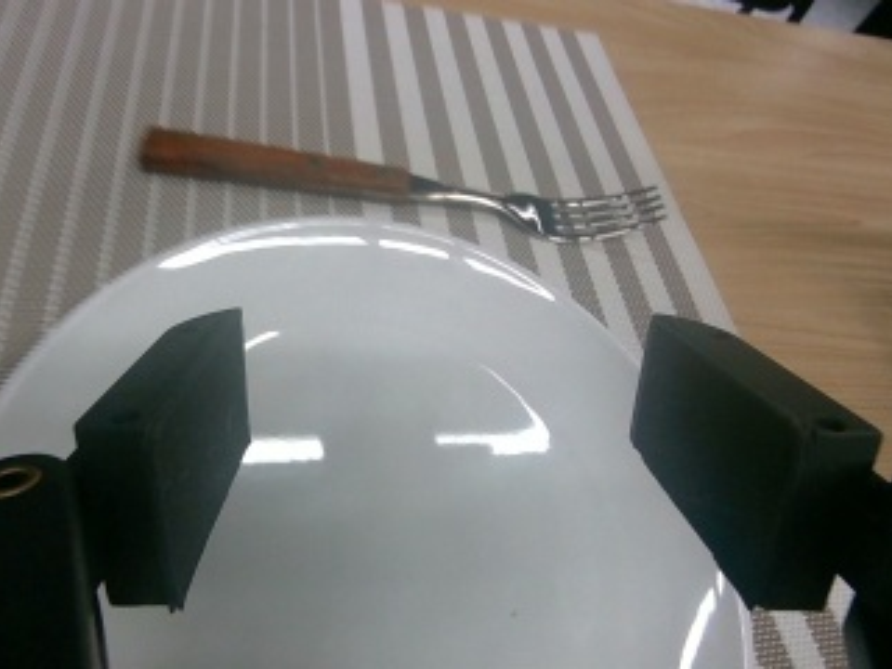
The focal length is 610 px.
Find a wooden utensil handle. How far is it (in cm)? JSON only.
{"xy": [188, 154], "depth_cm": 21.6}
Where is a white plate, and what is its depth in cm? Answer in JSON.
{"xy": [450, 533], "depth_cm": 17.2}
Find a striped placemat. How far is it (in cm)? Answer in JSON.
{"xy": [472, 98], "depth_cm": 28.6}
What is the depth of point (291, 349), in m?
0.19
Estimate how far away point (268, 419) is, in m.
0.18
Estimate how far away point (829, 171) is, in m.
0.32
